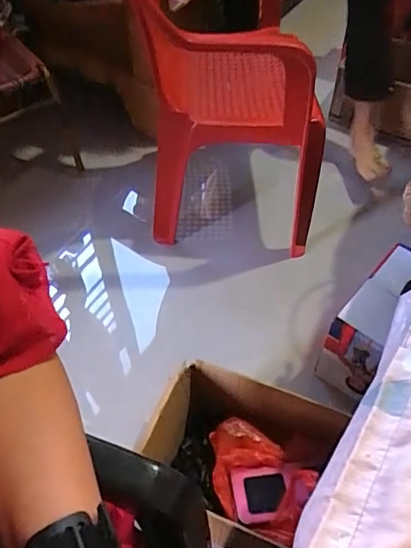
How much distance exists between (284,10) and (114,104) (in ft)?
3.21

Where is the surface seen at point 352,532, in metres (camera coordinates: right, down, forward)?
(0.095, 0.165, 0.324)

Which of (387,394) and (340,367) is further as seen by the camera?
(340,367)

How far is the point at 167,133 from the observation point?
3.040 feet

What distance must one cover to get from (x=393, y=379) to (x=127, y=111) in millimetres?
1022

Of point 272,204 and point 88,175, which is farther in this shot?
point 88,175

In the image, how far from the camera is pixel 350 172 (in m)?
1.25

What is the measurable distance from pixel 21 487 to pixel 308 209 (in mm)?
854

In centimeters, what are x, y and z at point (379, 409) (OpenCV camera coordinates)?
(13.2, 10.2, 37.5)

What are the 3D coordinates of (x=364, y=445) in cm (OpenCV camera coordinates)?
(11.4, 12.3, 35.8)

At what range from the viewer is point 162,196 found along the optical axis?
103.4 centimetres

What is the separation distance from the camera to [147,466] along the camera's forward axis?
0.36 m

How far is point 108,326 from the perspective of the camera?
8.795 ft

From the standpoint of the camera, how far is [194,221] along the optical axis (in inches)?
45.23

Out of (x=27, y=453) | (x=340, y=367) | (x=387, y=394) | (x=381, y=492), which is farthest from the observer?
(x=340, y=367)

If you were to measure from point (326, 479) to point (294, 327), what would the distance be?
0.71 meters

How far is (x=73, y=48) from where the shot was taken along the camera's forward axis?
47.15 inches

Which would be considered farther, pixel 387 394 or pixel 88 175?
pixel 88 175

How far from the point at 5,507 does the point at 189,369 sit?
18.17 inches

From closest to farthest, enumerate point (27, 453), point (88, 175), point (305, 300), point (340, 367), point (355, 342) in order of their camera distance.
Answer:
point (27, 453)
point (355, 342)
point (340, 367)
point (305, 300)
point (88, 175)

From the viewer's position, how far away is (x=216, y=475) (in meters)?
0.70

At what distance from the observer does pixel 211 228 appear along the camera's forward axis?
111.5cm

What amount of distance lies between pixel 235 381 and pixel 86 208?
0.70 m
